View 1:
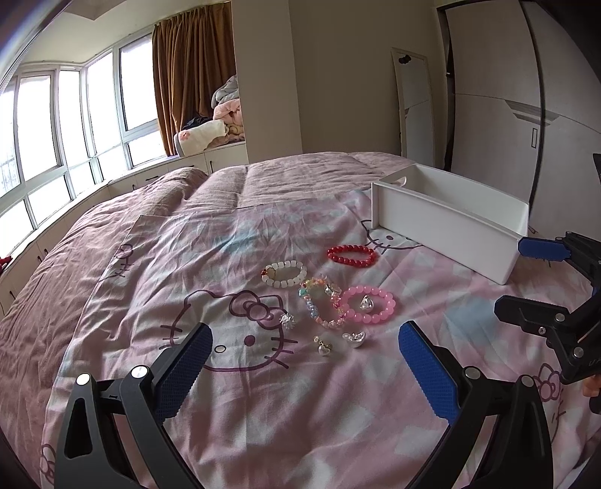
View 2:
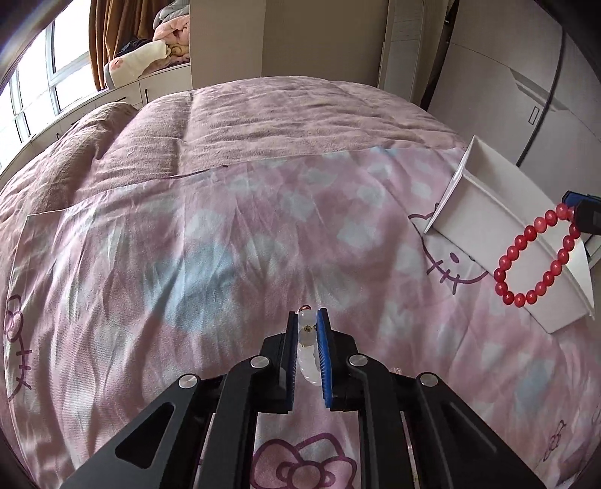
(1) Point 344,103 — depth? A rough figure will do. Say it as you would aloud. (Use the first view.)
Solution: One hundred forty centimetres.
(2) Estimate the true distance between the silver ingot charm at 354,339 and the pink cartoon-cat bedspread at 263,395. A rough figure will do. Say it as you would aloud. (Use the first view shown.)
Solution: Thirteen centimetres.
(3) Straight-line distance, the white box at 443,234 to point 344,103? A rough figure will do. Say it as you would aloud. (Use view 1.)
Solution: One hundred fifty-three centimetres.
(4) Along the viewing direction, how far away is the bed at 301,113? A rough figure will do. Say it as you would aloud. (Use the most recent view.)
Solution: Forty-one centimetres.
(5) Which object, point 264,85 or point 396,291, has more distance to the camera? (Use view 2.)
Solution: Point 264,85.
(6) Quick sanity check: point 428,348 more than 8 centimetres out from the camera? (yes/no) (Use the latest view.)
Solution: Yes.
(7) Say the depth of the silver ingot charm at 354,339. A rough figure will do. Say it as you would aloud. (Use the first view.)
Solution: Twenty-six centimetres.
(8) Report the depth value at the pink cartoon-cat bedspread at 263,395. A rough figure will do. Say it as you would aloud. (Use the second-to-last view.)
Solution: Twenty centimetres.
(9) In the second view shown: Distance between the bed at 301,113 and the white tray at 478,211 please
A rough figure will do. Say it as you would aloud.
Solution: Thirty-nine centimetres.
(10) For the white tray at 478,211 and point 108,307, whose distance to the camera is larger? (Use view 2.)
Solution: The white tray at 478,211.
